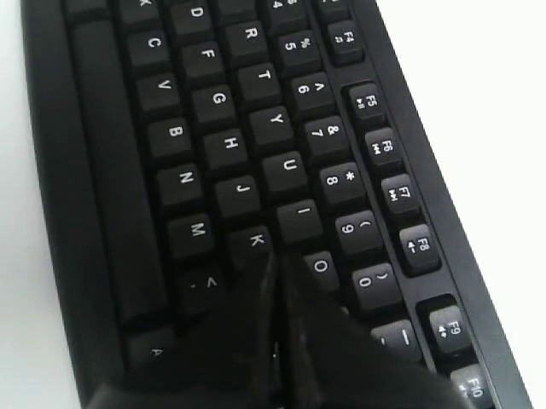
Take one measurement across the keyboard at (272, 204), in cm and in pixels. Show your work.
Real size ≈ 15.0 cm
Opposite edges: (44, 204), (452, 204)
Size in pixels = 452 - 44 = 408 px
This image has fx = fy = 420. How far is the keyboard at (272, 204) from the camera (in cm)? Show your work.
Distance from the camera = focal length · real size / size in pixels = 420 · 15.0 / 408 = 15.4 cm
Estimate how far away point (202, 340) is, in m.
0.071
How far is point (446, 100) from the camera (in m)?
0.185
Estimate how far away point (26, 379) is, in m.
0.148
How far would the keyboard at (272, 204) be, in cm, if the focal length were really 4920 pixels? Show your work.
Distance from the camera = focal length · real size / size in pixels = 4920 · 15.0 / 408 = 180.9 cm
